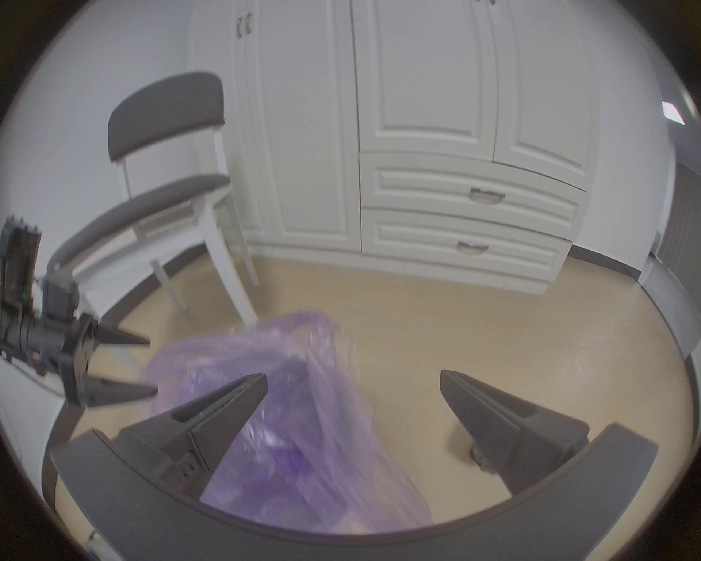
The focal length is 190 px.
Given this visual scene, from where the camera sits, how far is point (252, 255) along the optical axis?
945mm

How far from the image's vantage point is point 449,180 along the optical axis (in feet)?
1.571

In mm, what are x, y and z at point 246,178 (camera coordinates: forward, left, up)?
(669, 432, 428)

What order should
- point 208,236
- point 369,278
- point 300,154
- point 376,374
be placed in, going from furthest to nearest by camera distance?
point 369,278
point 300,154
point 376,374
point 208,236

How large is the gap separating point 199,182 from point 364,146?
0.476 meters

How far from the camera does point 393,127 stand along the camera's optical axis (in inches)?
17.46

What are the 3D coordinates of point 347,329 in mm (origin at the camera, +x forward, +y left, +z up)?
(540, 8, -140)

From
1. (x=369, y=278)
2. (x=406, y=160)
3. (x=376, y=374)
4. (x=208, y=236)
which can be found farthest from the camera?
(x=369, y=278)

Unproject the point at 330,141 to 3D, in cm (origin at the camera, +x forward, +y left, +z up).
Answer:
(51.5, 6.2, 44.0)

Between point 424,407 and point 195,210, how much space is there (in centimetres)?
55.2

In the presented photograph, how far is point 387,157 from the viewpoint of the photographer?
496 millimetres

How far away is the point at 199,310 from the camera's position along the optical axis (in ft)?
2.005

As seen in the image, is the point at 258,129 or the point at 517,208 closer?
the point at 517,208

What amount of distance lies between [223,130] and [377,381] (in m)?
1.044

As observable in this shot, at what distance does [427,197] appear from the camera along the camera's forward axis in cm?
53.0

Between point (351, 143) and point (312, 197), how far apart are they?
0.234m

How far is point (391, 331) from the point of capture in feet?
1.726

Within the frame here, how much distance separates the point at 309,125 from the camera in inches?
19.52

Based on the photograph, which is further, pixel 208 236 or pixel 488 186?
pixel 488 186

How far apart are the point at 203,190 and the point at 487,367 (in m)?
0.685

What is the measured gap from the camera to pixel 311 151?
0.549 meters

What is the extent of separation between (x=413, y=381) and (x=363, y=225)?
516 millimetres
